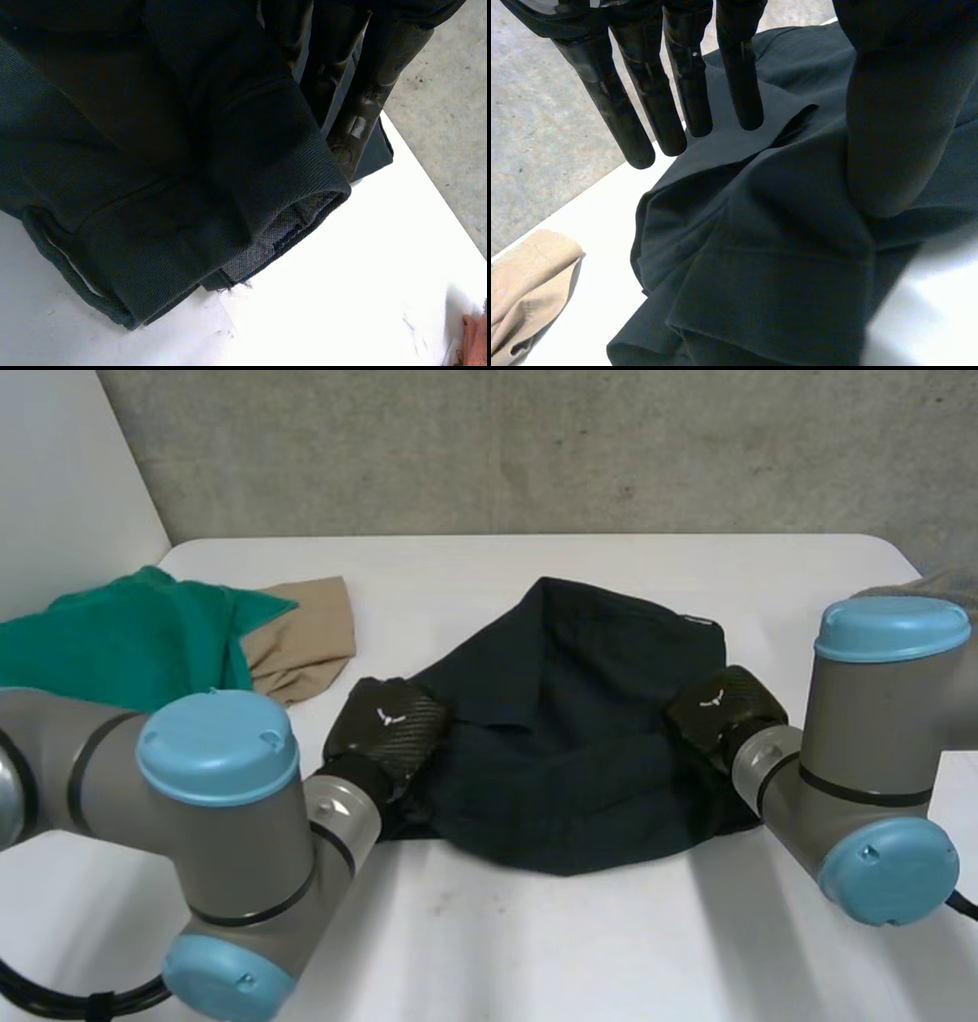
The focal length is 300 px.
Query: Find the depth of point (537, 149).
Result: 560 millimeters
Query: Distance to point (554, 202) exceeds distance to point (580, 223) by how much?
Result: 153 millimeters
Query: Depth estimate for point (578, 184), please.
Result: 607 millimeters
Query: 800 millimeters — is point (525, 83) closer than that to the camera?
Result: Yes
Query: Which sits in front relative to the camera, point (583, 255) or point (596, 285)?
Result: Point (596, 285)
